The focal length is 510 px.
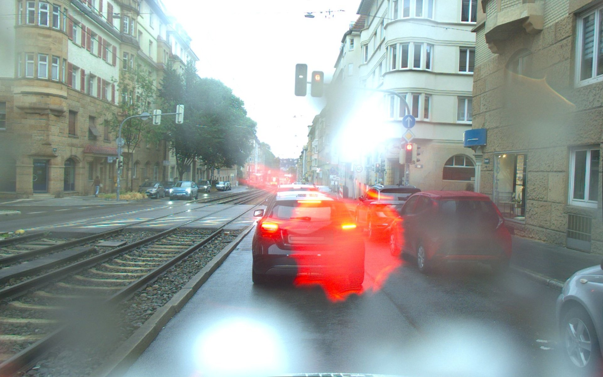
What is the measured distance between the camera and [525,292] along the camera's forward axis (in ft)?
25.1

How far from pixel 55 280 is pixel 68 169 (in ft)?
113

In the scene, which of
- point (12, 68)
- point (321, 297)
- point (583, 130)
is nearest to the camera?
point (321, 297)

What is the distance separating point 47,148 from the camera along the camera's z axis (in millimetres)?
34013

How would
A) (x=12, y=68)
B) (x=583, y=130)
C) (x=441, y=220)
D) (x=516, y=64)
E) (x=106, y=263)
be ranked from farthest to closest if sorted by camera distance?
(x=12, y=68) → (x=516, y=64) → (x=583, y=130) → (x=106, y=263) → (x=441, y=220)

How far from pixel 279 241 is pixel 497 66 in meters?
12.9

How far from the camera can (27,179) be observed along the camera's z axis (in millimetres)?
33824

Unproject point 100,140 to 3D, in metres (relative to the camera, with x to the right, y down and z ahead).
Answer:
(-17.27, -3.58, 42.46)

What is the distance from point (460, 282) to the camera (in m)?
8.65

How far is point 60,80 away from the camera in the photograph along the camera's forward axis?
112ft

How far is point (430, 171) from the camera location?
34.5 metres

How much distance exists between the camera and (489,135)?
17.9m

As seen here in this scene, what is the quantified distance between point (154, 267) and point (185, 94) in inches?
1996

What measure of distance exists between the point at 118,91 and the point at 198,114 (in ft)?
49.0

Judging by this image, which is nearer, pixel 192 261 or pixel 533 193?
pixel 192 261

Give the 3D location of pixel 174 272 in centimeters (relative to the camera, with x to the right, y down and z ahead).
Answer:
(-237, 149, 912)

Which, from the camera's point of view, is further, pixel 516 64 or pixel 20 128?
pixel 20 128

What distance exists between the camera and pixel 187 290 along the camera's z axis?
7.11 meters

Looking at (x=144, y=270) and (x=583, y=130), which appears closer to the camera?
(x=144, y=270)

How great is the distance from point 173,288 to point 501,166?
517 inches

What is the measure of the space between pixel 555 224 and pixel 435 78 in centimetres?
2253

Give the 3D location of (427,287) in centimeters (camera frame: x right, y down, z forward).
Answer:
(188, 151, 787)

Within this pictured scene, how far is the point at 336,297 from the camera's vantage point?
24.5ft
